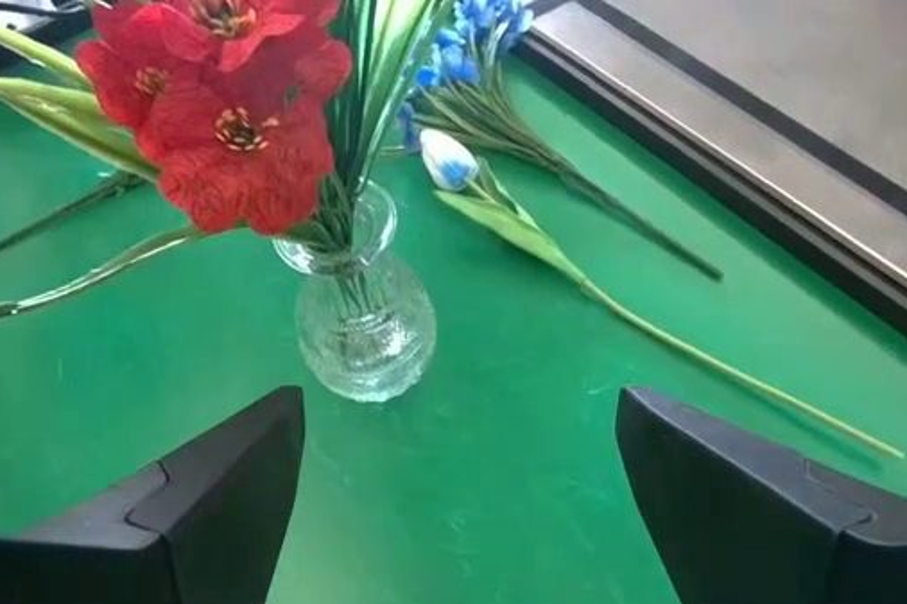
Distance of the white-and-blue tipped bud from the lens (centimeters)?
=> 39.1 cm.
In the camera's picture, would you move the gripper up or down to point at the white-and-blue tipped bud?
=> Up.
